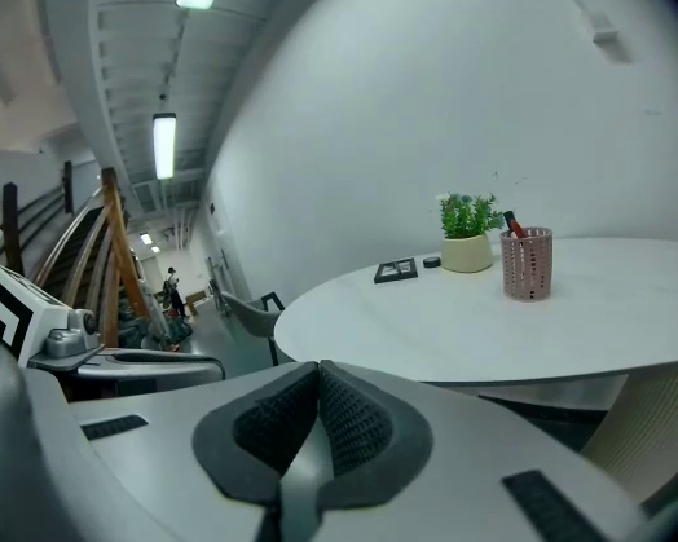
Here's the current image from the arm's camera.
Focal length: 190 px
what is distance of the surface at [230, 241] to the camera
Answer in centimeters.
245 cm
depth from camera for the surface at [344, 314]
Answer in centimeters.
42 cm
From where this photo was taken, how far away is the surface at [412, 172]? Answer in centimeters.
70 cm
